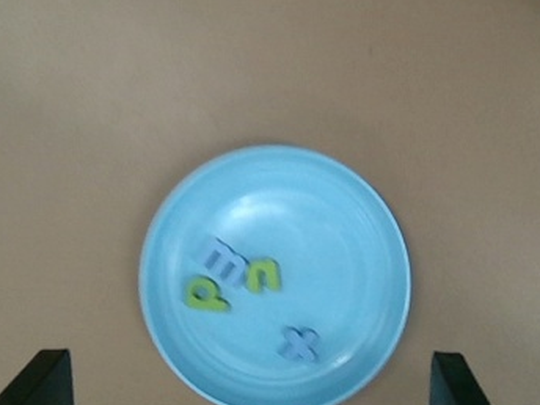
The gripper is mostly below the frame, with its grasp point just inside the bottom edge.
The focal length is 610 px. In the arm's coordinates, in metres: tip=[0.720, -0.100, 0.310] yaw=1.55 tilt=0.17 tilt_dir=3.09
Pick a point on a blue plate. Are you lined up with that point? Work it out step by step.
Blue plate: pixel (275, 262)
Where the gripper would land: (275, 268)
Error right in the image ~ -0.001 m
Error up in the image ~ 0.004 m
Image right, in the arm's axes = (cos(yaw), sin(yaw)) = (cos(1.55), sin(1.55)) = (0.021, 1.000)
Image up, in the arm's axes = (-sin(yaw), cos(yaw)) = (-1.000, 0.021)
Move = error right * image right + error up * image up = -0.001 * (0.021, 1.000) + 0.004 * (-1.000, 0.021) = (-0.004, -0.001) m
New position = tip + move = (0.720, -0.100) + (-0.004, -0.001) = (0.716, -0.101) m
Length of the move = sqrt((-0.004)**2 + (-0.001)**2) = 0.004 m
Lined up (within 0.02 m)? 0.004 < 0.02, so yes
